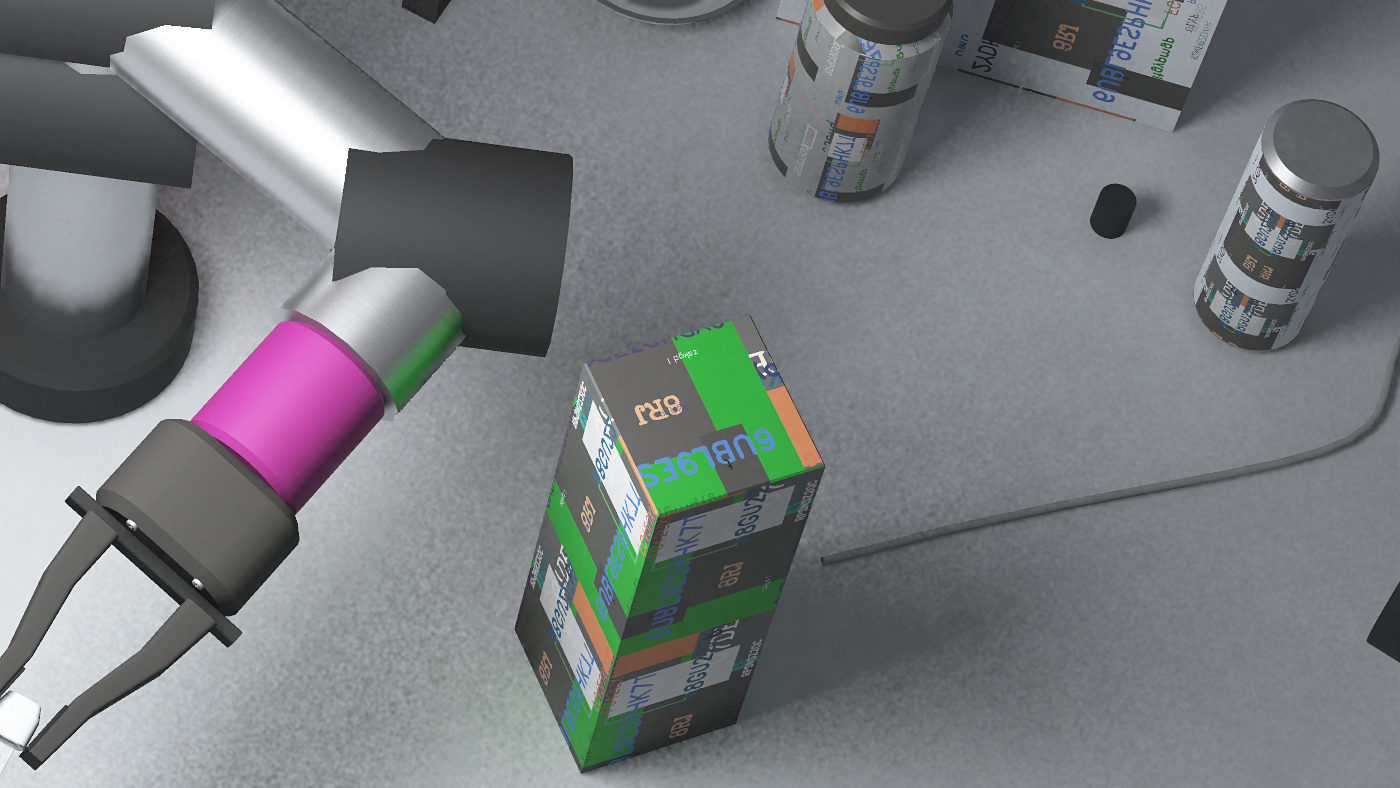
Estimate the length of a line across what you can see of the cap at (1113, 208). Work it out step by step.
True size: about 2.5 cm
Endpoints: (1102, 236), (1123, 185)
Size in the image = sqrt((1123 - 1102)^2 + (236 - 185)^2) = 55 px
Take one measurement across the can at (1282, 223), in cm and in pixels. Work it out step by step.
True size: about 5.2 cm
Endpoints: (1232, 199), (1338, 251)
Size in the image = sqrt((1338 - 1232)^2 + (251 - 199)^2) = 118 px
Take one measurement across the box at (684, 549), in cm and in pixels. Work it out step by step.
True size: about 10.5 cm
Endpoints: (545, 513), (786, 576)
Size in the image = sqrt((786 - 545)^2 + (576 - 513)^2) = 249 px
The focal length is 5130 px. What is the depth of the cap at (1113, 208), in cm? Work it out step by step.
Distance = focal length * true size / size in the image = 5130 * 2.5 / 55 = 233.2 cm
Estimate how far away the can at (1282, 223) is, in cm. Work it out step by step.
Distance = focal length * true size / size in the image = 5130 * 5.2 / 118 = 226.1 cm
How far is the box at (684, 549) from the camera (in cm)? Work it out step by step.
Distance = focal length * true size / size in the image = 5130 * 10.5 / 249 = 216.3 cm
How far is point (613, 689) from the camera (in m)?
2.111
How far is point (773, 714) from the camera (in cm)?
220.2
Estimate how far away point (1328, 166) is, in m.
2.233
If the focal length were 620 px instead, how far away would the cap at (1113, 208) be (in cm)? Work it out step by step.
Distance = focal length * true size / size in the image = 620 * 2.5 / 55 = 28.2 cm
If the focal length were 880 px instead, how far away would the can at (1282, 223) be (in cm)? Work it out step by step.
Distance = focal length * true size / size in the image = 880 * 5.2 / 118 = 38.8 cm
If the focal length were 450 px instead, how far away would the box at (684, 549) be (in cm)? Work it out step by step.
Distance = focal length * true size / size in the image = 450 * 10.5 / 249 = 19.0 cm
